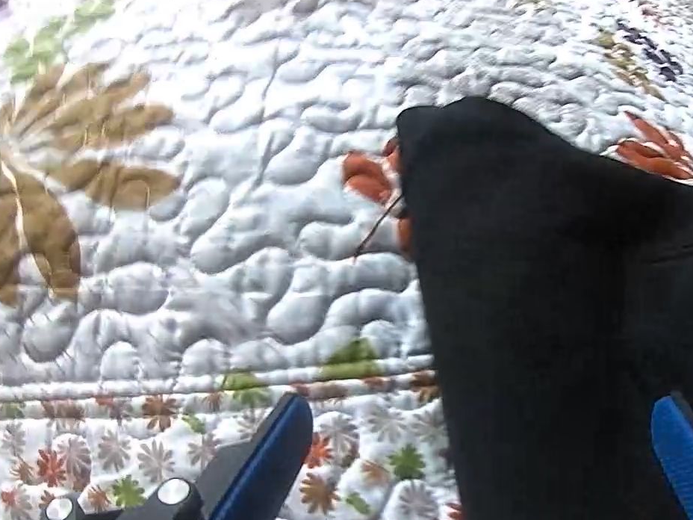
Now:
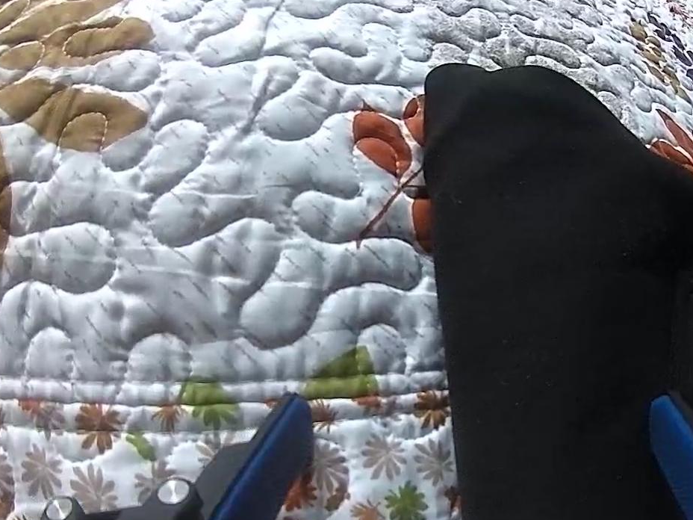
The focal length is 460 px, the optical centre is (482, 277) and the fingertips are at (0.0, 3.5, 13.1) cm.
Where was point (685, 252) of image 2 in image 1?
[628, 237]
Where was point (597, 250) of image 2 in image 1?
[540, 240]
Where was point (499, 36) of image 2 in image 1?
[464, 72]
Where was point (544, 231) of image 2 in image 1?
[496, 230]
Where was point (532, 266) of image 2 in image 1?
[489, 259]
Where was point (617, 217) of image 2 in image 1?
[555, 210]
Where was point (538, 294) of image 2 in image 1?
[496, 281]
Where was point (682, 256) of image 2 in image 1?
[626, 240]
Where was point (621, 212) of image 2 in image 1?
[559, 206]
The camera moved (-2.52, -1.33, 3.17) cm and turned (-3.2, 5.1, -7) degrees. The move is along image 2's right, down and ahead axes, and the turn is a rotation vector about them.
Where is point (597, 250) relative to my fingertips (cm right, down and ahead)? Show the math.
In image 1: (540, 240)
Lens distortion: small
With the camera's turn undone = (540, 240) rotated by (3.2, -5.1, 7) degrees = (505, 219)
Parallax in x = 505 − 597 = -92 px
Pixels from centre = 505 − 482 = 23 px
Depth = (focal length × move right − pixels from centre × move ahead) ÷ parallax = (460 × (-2.52) − 23 × 3.17) ÷ (-92) = (-1159.2 − 72.91) ÷ (-92) = -1232.11 ÷ (-92) = 13.4 cm
Right of the camera = (x − centre x) × depth ÷ focal length = (597 − 482) × 13.4 ÷ 460 = 3.4 cm
Down from the camera = (y − centre y) × depth ÷ focal length = (250 − 277) × 13.4 ÷ 460 = -0.8 cm
Offset = (right, down, depth) − fingertips = (3.4, -0.8, 13.4) − (0.0, 3.5, 13.1) = (3.4, -4.3, 0.3) cm
Between the fingers? no
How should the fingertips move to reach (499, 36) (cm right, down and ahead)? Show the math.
In image 1: (464, 72)
Lens distortion: noticeable, but triangulation still works here
With the camera's turn undone = (464, 72) rotated by (3.2, -5.1, 7) degrees = (449, 36)
Parallax in x = 449 − 499 = -50 px
Pixels from centre = 449 − 482 = -33 px
Depth = (focal length × move right − pixels from centre × move ahead) ÷ parallax = (460 × (-2.52) − (-33) × 3.17) ÷ (-50) = (-1159.2 − (-104.61)) ÷ (-50) = -1054.59 ÷ (-50) = 21.1 cm
Right of the camera ≈ 0.9 cm
Down from the camera ≈ -12.2 cm
Offset = (right, down, depth) − fingertips = (0.9, -12.2, 21.1) − (0.0, 3.5, 13.1) = (0.9, -15.7, 8.0) cm
Between the fingers? no
